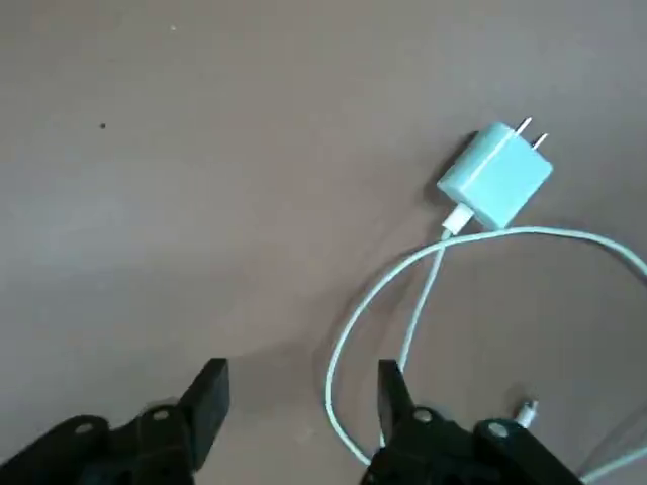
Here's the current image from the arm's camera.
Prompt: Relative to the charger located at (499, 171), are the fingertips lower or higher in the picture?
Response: Lower.

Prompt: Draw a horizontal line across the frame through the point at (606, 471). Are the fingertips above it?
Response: Yes.

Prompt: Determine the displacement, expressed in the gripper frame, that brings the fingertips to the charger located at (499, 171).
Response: Right by 9.8 cm; up by 8.4 cm; forward by 6.1 cm.

